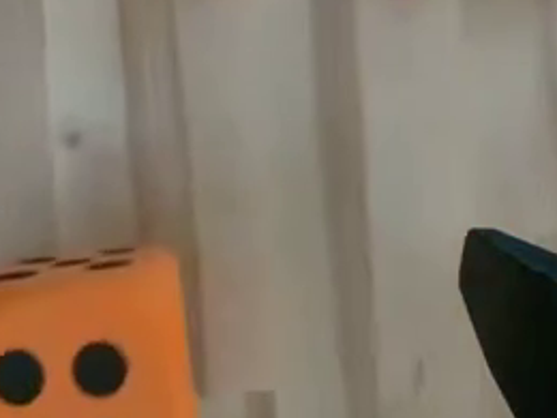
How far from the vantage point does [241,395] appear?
30.0 centimetres

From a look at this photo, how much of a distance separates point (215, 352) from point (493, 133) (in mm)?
149

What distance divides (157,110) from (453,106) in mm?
125

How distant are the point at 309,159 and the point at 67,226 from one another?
4.13 inches

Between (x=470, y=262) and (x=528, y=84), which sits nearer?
(x=470, y=262)

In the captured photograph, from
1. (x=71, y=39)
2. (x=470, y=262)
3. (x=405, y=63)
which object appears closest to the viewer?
(x=470, y=262)

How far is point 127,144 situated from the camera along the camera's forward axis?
286 mm

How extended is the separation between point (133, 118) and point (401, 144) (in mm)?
113

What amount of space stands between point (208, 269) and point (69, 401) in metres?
0.097

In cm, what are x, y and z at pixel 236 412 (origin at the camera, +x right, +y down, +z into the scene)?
(-1.9, 8.5, 30.0)

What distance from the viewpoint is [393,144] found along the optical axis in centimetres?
30.3

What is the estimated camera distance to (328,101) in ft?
0.978

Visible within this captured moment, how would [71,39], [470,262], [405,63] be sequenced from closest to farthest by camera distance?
[470,262] → [71,39] → [405,63]

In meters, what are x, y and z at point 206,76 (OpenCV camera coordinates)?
(-0.030, -0.056, 0.289)

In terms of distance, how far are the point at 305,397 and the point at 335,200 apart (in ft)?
0.274

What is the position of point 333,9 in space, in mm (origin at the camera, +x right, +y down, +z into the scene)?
(22, -84, 296)

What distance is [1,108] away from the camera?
0.277 meters

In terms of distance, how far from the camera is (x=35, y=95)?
0.914 ft

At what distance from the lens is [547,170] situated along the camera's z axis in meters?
0.315

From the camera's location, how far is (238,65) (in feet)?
0.955

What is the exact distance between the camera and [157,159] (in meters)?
0.288

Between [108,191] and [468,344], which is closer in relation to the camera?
[108,191]

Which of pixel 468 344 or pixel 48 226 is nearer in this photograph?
pixel 48 226
